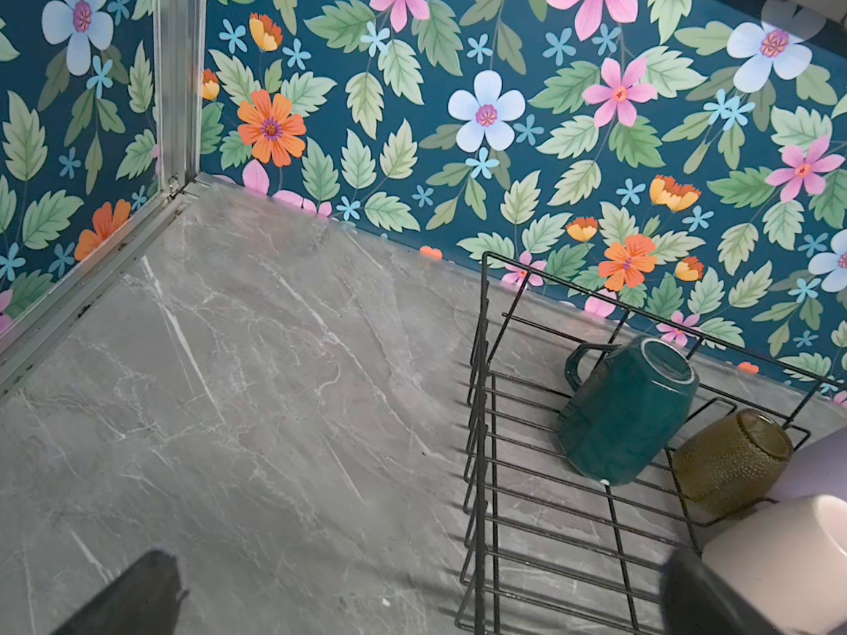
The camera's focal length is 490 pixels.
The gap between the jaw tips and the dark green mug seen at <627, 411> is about 35.0 centimetres.
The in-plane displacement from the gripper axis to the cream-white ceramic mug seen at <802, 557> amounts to 26.8 centimetres to the right and 21.3 centimetres down.
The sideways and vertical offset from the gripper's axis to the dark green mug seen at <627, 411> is 17.2 centimetres to the right and 16.7 centimetres down.
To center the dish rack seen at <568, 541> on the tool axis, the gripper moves 12.8 centimetres to the right and 26.8 centimetres down.
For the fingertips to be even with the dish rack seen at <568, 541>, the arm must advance 22.0 centimetres.
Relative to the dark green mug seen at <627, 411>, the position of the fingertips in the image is lower.
